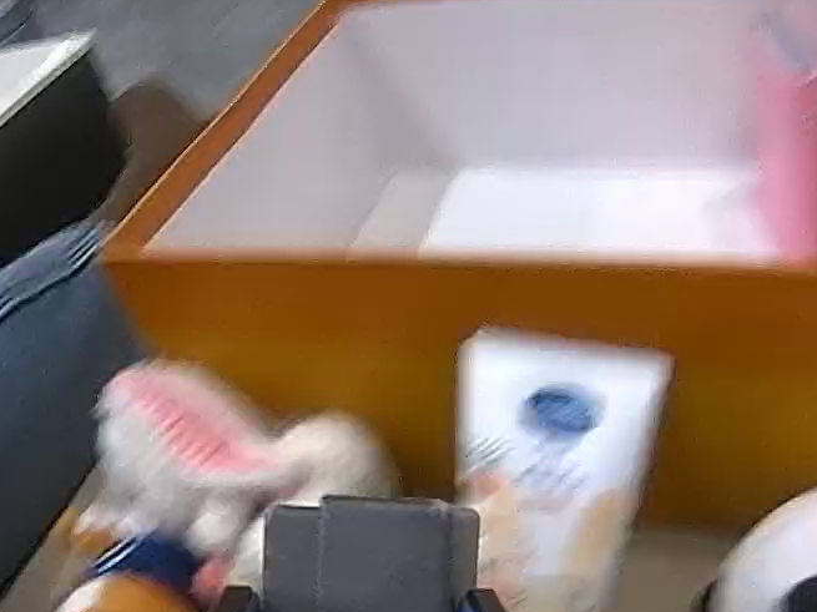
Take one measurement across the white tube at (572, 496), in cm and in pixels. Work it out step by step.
True size ~ 5.3 cm
Endpoints: (457, 481), (638, 506)
Size in pixels = sqrt((638 - 457)**2 + (506 - 481)**2) = 183 px
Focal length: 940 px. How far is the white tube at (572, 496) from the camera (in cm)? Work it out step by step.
Distance from the camera = focal length * true size / size in pixels = 940 * 5.3 / 183 = 27.2 cm
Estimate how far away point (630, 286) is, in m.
0.238
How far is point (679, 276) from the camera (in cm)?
23.0
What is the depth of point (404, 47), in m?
0.445
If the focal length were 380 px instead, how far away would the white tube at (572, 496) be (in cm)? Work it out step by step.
Distance from the camera = focal length * true size / size in pixels = 380 * 5.3 / 183 = 11.0 cm
